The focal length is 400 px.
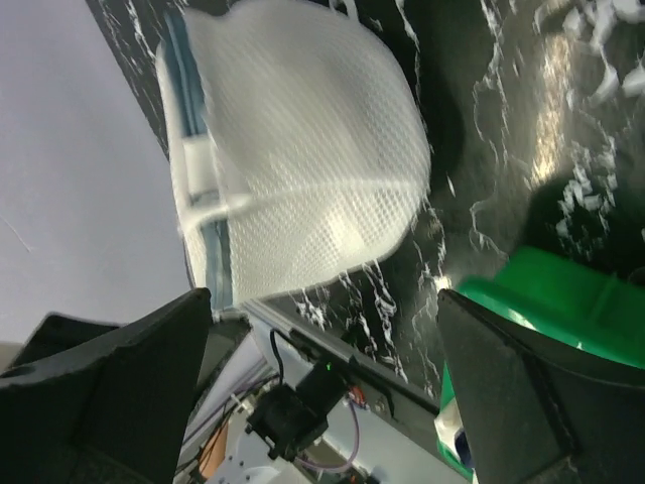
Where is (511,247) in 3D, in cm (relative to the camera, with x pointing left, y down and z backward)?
(-11.6, 0.1, -24.6)

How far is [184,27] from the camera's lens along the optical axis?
0.168 metres

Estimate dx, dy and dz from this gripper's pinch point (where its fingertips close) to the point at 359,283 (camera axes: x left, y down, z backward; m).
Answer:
(-0.036, 0.019, -0.259)

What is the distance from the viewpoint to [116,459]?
0.083m

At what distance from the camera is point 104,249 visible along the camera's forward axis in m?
0.597

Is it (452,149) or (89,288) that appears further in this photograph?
(89,288)

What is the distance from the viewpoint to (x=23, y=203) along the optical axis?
19.82 inches

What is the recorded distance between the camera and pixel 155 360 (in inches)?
4.00

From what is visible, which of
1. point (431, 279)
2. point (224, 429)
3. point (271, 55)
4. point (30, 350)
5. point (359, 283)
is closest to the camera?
point (271, 55)

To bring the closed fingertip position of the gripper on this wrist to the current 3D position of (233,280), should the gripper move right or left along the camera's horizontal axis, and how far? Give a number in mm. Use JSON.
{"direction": "left", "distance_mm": 47}

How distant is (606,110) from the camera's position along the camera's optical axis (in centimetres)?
16.7

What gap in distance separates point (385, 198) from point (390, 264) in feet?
0.433

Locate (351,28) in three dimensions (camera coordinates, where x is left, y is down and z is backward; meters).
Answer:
(-0.013, -0.110, -0.198)

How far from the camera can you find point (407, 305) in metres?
0.368

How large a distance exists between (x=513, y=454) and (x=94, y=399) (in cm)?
9.0

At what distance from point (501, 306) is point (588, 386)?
0.436 ft

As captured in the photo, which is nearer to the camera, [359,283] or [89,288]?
[359,283]

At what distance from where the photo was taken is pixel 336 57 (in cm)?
18.8

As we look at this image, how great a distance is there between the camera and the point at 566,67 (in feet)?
0.549

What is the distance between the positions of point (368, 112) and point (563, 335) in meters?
0.137

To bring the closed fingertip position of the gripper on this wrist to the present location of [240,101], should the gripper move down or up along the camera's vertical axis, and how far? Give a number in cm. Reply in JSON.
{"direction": "up", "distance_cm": 8.2}

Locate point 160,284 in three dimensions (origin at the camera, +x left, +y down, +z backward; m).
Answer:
(0.289, 0.067, -0.687)

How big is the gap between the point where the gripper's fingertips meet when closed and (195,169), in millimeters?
81

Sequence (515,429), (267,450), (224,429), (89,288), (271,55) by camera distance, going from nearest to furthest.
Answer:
(515,429) → (271,55) → (267,450) → (89,288) → (224,429)

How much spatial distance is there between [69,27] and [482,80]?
512mm

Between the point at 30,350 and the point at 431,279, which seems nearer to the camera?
the point at 30,350

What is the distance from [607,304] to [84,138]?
596 mm
